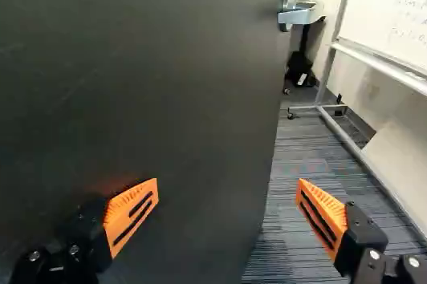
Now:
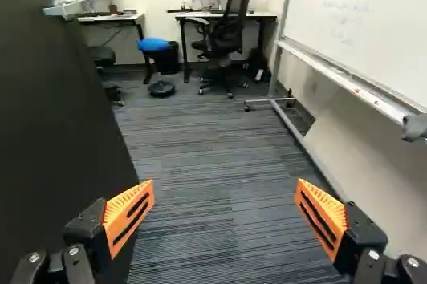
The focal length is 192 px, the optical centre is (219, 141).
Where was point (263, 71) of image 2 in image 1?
[307, 75]
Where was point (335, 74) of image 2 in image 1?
[416, 81]
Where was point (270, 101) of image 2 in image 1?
[316, 108]
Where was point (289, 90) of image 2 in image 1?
[338, 96]
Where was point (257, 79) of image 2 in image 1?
[299, 83]
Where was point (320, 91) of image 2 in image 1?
[382, 97]
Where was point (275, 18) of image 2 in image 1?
[324, 18]
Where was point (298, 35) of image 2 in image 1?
[359, 37]
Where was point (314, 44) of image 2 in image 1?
[382, 46]
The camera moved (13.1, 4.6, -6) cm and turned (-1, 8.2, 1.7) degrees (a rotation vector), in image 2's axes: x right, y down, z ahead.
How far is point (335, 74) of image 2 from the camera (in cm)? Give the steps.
Match in image 1: (416, 81)
Lens distortion: too large to triangulate
Depth by eye ≈ 102.4 cm
